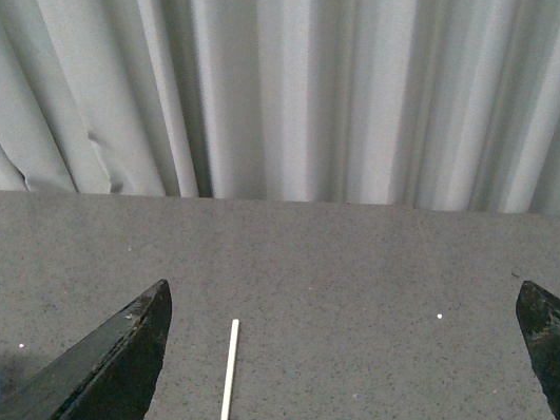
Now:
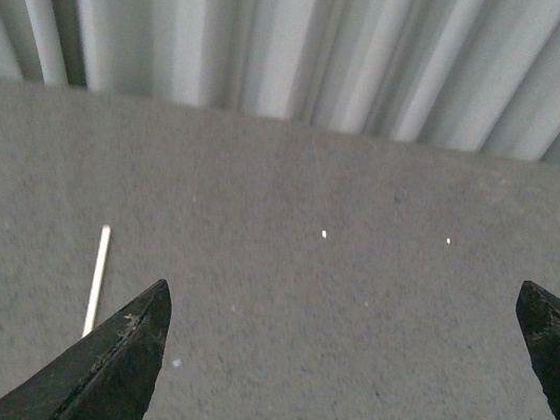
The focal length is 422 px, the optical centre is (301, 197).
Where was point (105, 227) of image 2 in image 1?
[235, 319]
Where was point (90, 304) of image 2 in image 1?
[225, 391]
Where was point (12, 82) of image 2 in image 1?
[157, 199]
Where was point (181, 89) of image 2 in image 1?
[291, 188]
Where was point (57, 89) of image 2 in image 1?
[190, 200]
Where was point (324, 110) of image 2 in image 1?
[426, 191]
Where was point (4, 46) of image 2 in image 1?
[152, 172]
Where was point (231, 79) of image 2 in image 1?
[334, 173]
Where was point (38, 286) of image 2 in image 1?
[183, 375]
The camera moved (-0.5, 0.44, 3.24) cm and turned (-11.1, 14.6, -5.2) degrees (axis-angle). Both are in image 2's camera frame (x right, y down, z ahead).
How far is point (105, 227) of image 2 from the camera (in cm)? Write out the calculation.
Same point in image 1: (235, 319)
Lens distortion: small
With the camera's turn undone = (235, 319) rotated by (11.1, -14.6, 5.2) degrees = (114, 228)
Parallax in x = 114 - 105 = 9 px, too small to triangulate
Depth by eye ≈ 41.4 cm
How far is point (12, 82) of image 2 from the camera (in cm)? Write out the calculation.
Same point in image 1: (157, 199)
Lens distortion: small
With the camera's turn undone = (157, 199) rotated by (11.1, -14.6, 5.2) degrees = (21, 90)
Parallax in x = 21 - 12 = 9 px, too small to triangulate
Depth by eye ≈ 55.1 cm
